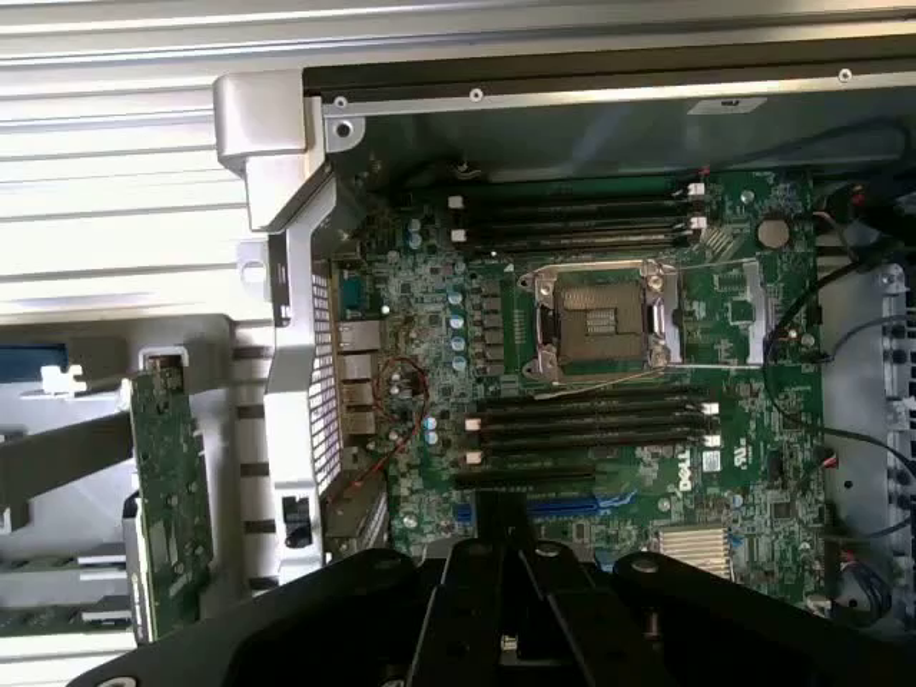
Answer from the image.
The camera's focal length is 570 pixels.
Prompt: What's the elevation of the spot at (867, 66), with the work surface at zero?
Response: ~158 millimeters

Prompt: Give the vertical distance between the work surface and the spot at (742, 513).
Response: ~0 millimeters

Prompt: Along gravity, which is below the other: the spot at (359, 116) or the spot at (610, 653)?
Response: the spot at (359, 116)

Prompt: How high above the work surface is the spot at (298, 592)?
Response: ~280 millimeters

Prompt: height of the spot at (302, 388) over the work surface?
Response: ~162 millimeters

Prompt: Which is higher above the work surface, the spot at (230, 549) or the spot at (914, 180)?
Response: the spot at (914, 180)

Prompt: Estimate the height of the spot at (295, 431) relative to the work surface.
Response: ~163 millimeters

